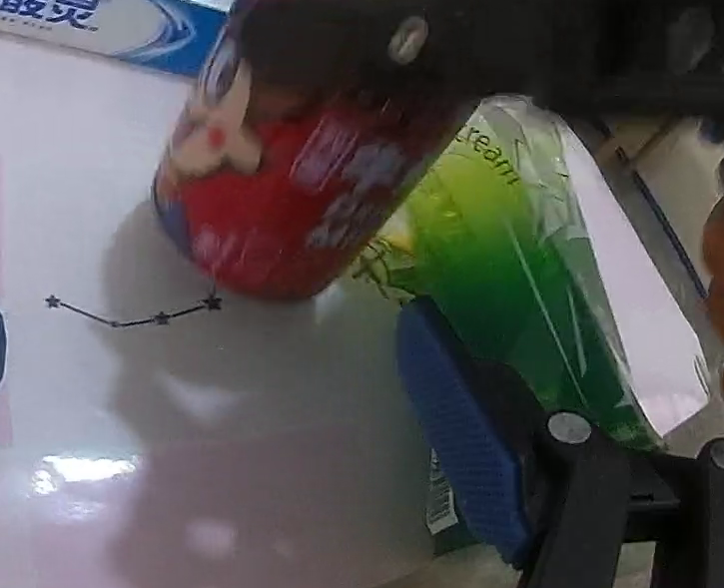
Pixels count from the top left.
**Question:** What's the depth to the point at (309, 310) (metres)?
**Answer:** 0.198

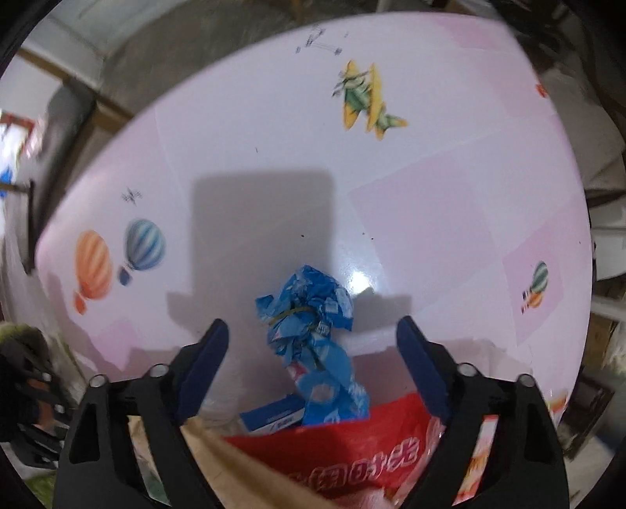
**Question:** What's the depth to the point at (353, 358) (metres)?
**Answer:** 0.167

